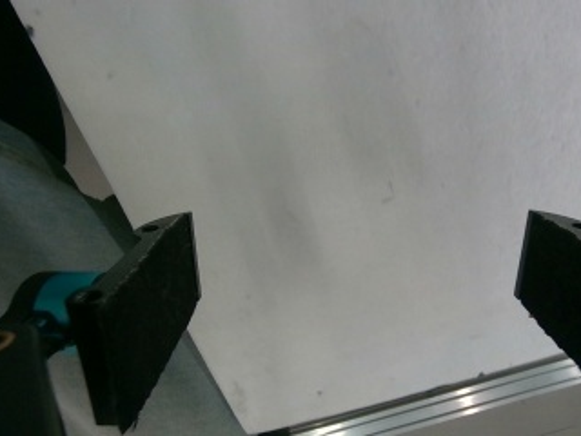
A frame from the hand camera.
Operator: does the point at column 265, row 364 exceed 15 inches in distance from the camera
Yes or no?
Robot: no
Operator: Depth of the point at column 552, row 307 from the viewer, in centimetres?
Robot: 8.5 centimetres
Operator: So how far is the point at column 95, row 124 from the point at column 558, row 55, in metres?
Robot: 0.169 metres
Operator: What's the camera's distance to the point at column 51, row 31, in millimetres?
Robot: 134 millimetres
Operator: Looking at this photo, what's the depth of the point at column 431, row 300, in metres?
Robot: 0.171 metres
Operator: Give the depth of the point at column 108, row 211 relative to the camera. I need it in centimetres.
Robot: 20.9 centimetres
